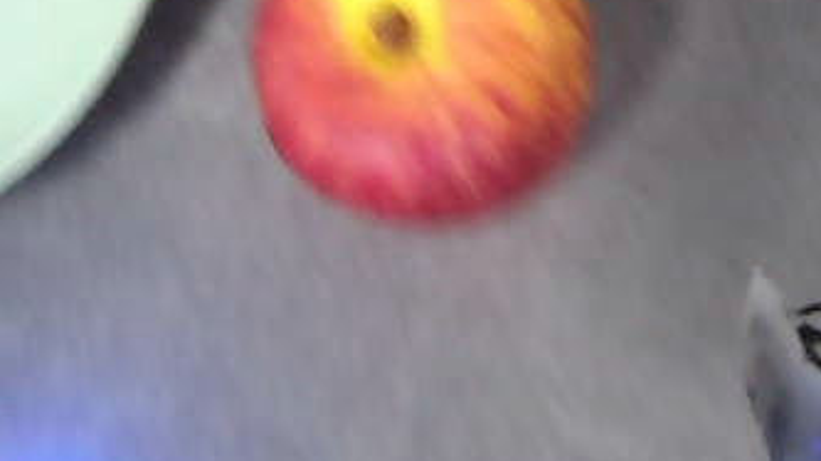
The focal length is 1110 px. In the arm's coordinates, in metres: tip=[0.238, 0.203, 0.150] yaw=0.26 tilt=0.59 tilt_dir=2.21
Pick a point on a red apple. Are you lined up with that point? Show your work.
Red apple: pixel (427, 28)
Where the gripper would land: (502, 322)
Offset right in the image: about -0.007 m
Offset up in the image: about 0.058 m
Image right, in the arm's axes = (cos(yaw), sin(yaw)) = (cos(0.26), sin(0.26)) = (0.966, 0.257)
Image up, in the arm's axes = (-sin(yaw), cos(yaw)) = (-0.257, 0.966)
Move = offset right * image right + offset up * image up = -0.007 * (0.966, 0.257) + 0.058 * (-0.257, 0.966) = (-0.022, 0.054) m
Goal = tip + move = (0.238, 0.203) + (-0.022, 0.054) = (0.216, 0.257) m
Distance to move = sqrt((-0.022)^2 + 0.054^2) = 0.058 m
Lined up (within 0.02 m)? 0.058 >= 0.02, so no
